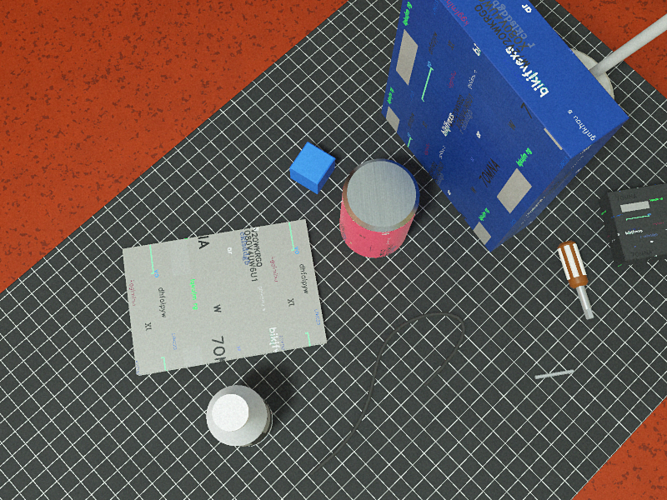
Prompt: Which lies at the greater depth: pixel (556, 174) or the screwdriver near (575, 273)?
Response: screwdriver near (575, 273)

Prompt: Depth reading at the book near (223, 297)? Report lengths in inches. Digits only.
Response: 32.4

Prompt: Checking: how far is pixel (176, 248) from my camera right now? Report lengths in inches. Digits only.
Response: 32.9

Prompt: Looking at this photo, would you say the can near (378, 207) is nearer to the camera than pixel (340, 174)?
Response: yes

